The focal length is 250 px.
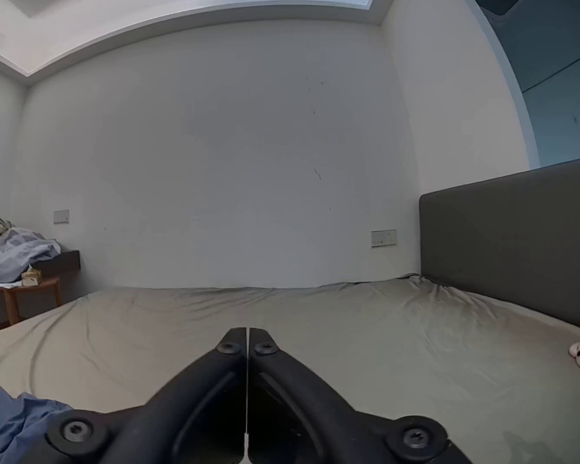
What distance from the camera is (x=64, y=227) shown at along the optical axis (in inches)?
49.19

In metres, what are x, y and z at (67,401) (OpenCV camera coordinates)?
(-0.443, 0.375, 0.289)

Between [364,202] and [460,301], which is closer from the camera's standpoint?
[460,301]

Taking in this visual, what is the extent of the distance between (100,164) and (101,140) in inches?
7.02

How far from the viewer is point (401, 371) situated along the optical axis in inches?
20.35

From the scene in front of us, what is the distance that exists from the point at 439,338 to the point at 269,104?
1.428 m

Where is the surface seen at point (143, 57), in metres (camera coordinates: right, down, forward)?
(-1.018, -1.284, 1.280)

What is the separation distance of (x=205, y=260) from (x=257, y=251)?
1.004 feet

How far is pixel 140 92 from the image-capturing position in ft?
4.224

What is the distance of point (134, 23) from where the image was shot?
1128mm

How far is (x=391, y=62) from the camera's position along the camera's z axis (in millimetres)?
1426

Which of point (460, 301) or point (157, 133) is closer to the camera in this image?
point (460, 301)

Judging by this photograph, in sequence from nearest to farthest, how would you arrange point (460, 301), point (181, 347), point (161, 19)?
point (181, 347) < point (460, 301) < point (161, 19)

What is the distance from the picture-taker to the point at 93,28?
1128 mm

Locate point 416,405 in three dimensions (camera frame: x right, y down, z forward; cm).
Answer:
(26.9, 34.6, 38.6)

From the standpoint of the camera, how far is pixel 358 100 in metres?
1.409

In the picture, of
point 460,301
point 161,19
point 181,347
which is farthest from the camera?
point 161,19

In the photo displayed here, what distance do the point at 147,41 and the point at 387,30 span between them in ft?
5.943

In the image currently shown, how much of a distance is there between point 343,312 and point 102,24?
2.692 metres

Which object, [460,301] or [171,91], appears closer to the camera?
[460,301]

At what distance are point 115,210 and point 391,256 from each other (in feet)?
5.697

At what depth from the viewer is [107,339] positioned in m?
0.618

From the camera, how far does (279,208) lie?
1380mm
